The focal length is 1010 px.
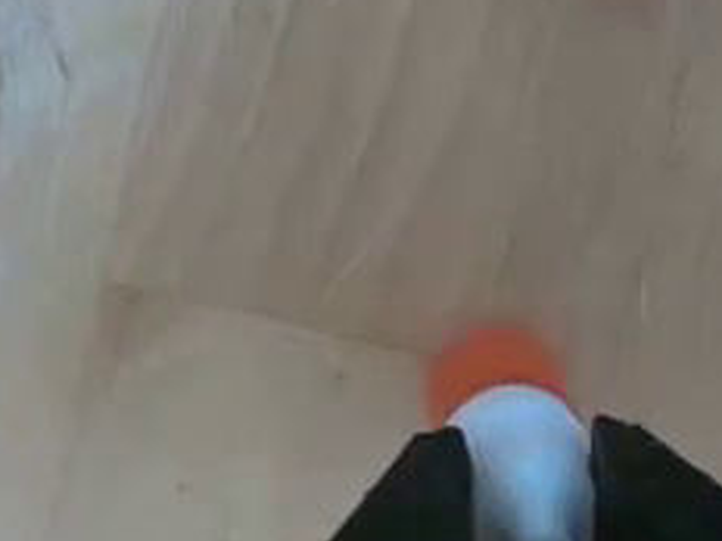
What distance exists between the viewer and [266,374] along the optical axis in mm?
138

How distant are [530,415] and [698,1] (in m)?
0.058

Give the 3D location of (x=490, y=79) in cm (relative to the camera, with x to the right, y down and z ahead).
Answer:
(1.6, -2.4, 12.7)

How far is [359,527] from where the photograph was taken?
8.1 centimetres

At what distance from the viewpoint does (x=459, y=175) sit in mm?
130

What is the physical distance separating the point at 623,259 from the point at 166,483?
70mm

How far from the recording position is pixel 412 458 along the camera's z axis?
0.097 metres

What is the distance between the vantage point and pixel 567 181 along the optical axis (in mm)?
130

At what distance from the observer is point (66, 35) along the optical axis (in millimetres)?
128

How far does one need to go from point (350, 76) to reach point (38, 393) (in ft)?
0.197

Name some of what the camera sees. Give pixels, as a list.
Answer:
- orange bottle (496, 368)

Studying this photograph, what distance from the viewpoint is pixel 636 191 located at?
0.130 metres

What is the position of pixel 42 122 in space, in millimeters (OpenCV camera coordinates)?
(-40, -19, 131)

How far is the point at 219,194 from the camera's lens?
13.2 centimetres

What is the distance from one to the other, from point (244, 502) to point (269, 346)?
0.076ft
